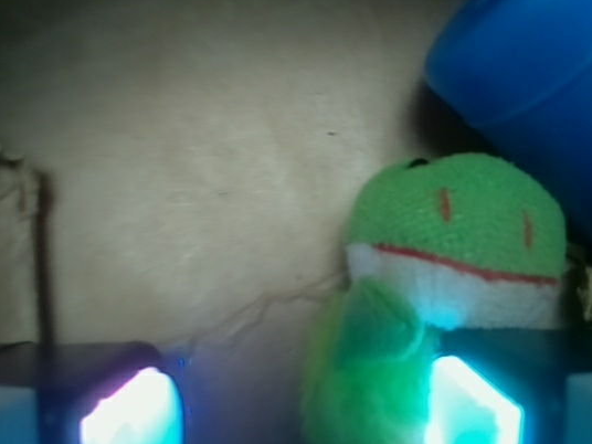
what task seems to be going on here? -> Looks like the gripper is reaching in to pick up the green plush toy.
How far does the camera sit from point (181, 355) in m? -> From the lens, point (181, 355) is about 0.067 meters away.
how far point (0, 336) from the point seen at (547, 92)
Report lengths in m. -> A straight line from point (0, 336) to the point seen at (547, 92) would be 0.103 meters long.
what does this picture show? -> A close-up of a green and white plush toy, apparently a frog, next to a blue object on a tan cardboard-like surface, with lit gripper fingers at the bottom.
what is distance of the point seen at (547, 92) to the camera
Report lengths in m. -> The distance between the lens and the point seen at (547, 92) is 0.053 meters.
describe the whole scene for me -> A green plush toy with a white lower face and a red mouth line lies on a tan, cardboard-like surface, with a smooth rounded blue object at the upper right. Two dark gripper fingers with glowing pinkish-white and cyan areas come in along the bottom edge. The image is dim and a bit blurry, and there's a torn-looking brown edge on the left.
